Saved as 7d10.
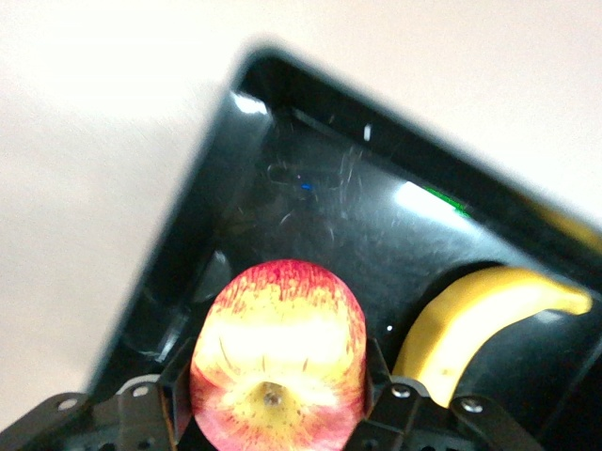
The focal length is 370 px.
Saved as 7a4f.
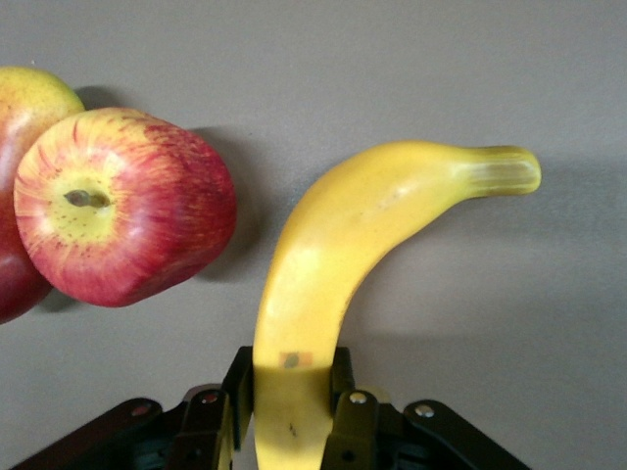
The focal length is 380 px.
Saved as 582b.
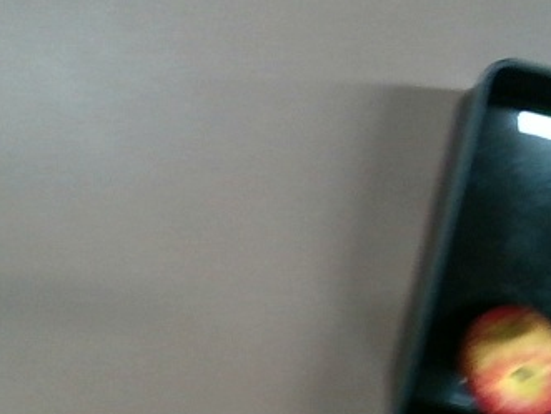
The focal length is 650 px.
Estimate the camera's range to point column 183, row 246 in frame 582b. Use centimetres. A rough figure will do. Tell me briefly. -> I'd estimate 46 cm.
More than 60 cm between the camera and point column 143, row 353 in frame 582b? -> No.
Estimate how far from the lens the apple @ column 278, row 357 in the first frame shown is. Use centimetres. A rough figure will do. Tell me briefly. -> Depth: 12 cm.
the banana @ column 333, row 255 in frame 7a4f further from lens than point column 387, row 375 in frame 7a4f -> No.
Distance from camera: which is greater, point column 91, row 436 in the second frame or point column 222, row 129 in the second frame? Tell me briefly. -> point column 222, row 129 in the second frame
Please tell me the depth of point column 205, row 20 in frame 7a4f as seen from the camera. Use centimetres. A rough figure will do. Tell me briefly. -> Point column 205, row 20 in frame 7a4f sits about 17 cm away.
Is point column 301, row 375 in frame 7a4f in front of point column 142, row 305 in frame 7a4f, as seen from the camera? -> Yes.
